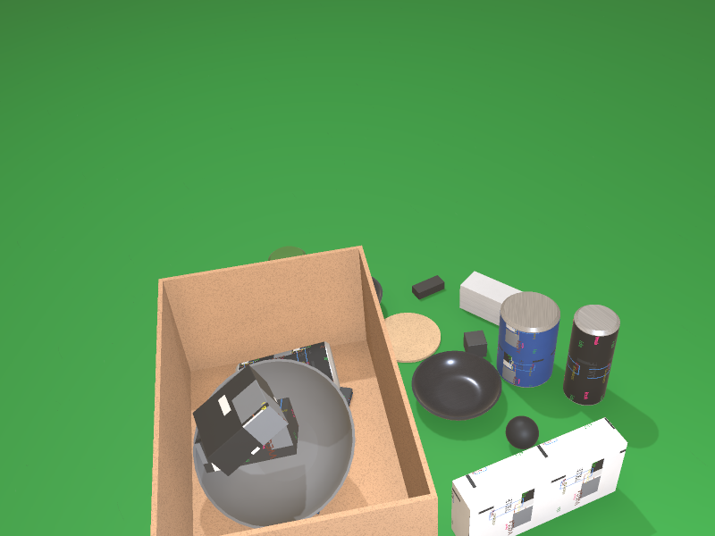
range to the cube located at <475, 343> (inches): 40.8
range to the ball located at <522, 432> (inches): 35.7
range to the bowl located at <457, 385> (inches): 39.8
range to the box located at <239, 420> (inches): 30.4
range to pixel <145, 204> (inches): 54.8
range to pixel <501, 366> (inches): 39.6
